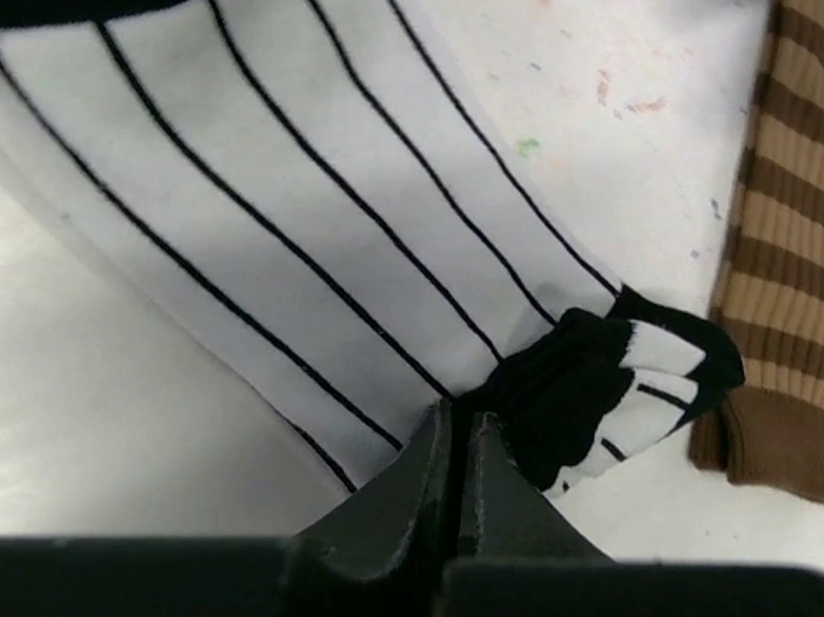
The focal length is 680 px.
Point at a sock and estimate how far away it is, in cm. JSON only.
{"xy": [237, 106], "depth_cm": 13.0}
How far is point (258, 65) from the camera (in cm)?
13.2
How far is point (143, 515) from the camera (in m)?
0.127
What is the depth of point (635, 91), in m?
0.185
